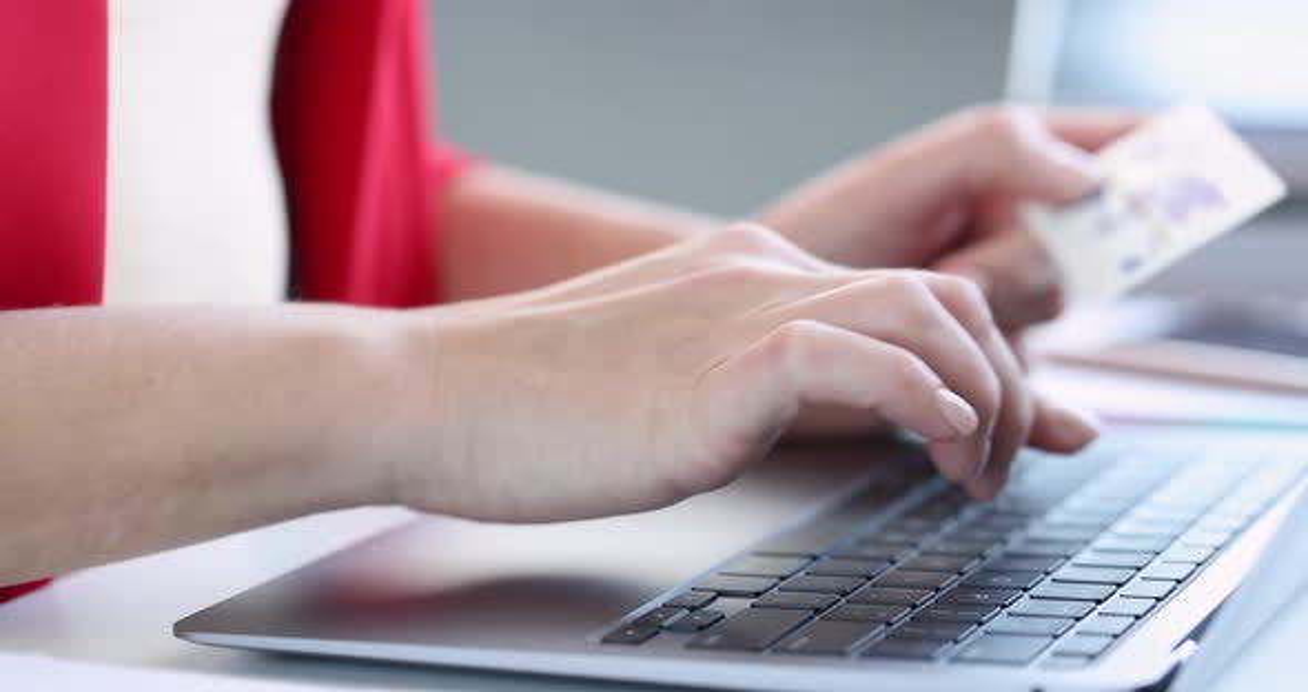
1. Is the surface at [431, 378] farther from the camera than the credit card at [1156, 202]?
no
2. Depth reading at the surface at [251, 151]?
0.952 m
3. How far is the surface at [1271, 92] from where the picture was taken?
1.458 m
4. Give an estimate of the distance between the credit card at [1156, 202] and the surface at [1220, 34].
0.483 m
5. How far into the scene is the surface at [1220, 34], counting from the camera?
1.446 m
